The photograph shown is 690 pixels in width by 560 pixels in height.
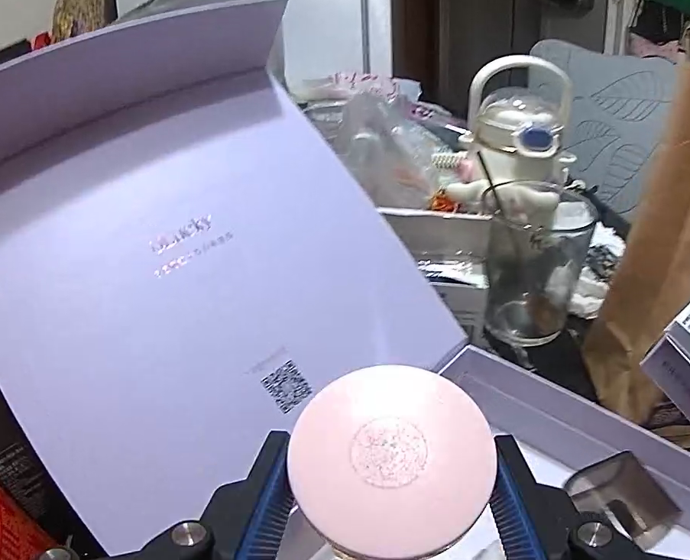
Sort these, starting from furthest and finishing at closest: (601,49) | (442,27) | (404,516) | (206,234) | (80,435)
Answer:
(442,27) → (601,49) → (206,234) → (80,435) → (404,516)

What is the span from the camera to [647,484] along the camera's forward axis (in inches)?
6.31

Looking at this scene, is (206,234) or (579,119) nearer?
(206,234)

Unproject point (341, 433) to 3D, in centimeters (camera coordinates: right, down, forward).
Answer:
(-0.1, 3.6, 10.6)

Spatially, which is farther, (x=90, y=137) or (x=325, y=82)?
(x=325, y=82)

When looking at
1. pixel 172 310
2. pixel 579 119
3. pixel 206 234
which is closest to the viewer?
pixel 172 310

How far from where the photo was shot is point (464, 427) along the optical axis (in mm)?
104

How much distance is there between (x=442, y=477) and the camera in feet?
0.318

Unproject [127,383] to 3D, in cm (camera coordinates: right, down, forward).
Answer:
(-9.3, 4.2, 18.1)

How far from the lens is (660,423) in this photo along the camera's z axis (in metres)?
0.230

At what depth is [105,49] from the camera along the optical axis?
19.0 cm

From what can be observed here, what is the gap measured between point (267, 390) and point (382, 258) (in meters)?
0.103

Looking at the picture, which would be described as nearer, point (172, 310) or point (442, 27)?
point (172, 310)

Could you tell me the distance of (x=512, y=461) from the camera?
0.097m

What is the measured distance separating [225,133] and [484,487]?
228mm

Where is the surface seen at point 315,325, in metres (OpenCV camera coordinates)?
(-0.014, 0.023, 0.231)

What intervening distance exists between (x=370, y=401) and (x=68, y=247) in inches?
6.42

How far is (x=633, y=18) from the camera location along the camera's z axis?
1359 mm

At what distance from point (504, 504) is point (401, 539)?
0.079ft

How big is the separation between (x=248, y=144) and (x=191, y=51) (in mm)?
66

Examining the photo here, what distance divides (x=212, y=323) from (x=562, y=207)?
298 millimetres

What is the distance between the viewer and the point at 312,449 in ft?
0.342

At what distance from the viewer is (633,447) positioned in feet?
0.691
